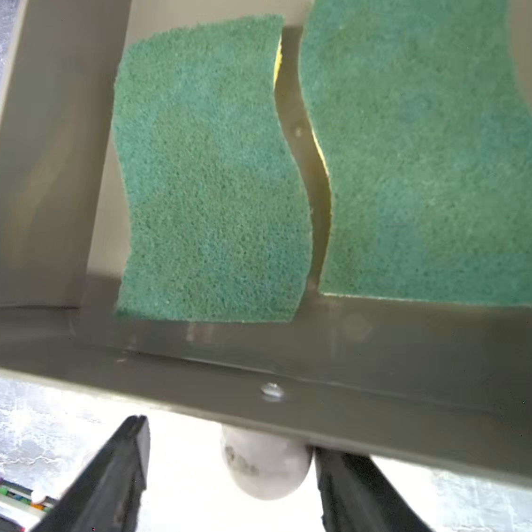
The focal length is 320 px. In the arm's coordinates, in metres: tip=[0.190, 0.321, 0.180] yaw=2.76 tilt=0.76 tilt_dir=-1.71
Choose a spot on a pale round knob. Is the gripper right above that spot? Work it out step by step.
Pale round knob: pixel (262, 470)
Spot straight below the gripper: (229, 438)
Offset right in the picture ≈ 0.011 m
Offset up in the picture ≈ -0.004 m
Picture right, in the arm's axes = (cos(yaw), sin(yaw)) = (cos(2.76), sin(2.76)) = (-0.928, 0.372)
Picture up, in the arm's axes = (-sin(yaw), cos(yaw)) = (-0.372, -0.928)
Move = offset right · picture right + offset up · picture up = 0.011 · (-0.928, 0.372) + (-0.004) · (-0.372, -0.928) = (-0.009, 0.008) m
Goal = tip + move = (0.190, 0.321) + (-0.009, 0.008) = (0.181, 0.329) m
Length of the move = √((-0.009)² + 0.008²) = 0.012 m
Lined up (within 0.02 m)? 0.012 < 0.02, so yes
